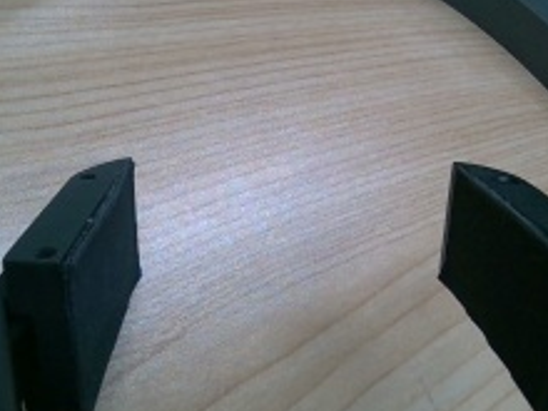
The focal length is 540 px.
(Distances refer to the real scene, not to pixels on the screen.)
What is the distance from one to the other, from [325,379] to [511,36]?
0.462 ft

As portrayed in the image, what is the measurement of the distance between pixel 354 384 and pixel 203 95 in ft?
0.242

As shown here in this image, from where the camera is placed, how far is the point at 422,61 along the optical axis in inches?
6.68

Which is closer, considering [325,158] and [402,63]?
[325,158]

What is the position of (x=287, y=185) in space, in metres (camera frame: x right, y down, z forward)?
(0.003, -0.005, 0.130)

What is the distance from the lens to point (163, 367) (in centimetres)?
10.2

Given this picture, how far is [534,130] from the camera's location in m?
0.178

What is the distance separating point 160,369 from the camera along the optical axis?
3.99 inches

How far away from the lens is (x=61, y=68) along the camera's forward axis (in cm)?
11.7

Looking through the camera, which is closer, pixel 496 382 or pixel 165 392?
pixel 165 392

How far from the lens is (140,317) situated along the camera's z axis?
103 millimetres

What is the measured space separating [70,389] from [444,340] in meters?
0.092

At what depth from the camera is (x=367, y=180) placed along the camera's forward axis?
0.461ft

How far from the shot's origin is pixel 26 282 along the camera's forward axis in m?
0.062

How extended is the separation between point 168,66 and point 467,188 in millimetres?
76

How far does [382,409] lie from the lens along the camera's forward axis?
117mm

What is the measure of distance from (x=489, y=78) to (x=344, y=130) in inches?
2.65

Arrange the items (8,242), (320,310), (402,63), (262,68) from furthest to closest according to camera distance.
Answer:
(402,63) → (262,68) → (320,310) → (8,242)

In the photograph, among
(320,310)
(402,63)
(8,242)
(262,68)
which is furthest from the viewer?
(402,63)

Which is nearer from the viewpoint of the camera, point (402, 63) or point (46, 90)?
point (46, 90)

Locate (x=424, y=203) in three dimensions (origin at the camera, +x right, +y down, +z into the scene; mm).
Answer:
(40, -1, 146)

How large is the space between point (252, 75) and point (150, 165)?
0.040m

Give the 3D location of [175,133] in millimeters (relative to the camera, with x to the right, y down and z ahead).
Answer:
(-23, -17, 123)
